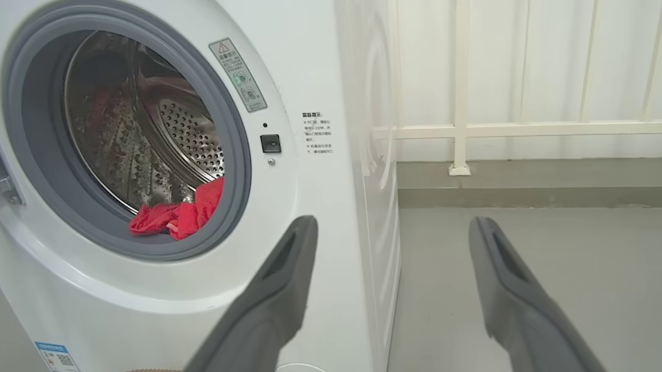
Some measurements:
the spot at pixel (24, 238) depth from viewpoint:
0.595 m
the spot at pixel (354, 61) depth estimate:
0.419 m
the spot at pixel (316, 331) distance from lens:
0.525 m
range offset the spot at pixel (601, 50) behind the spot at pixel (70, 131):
0.497 m
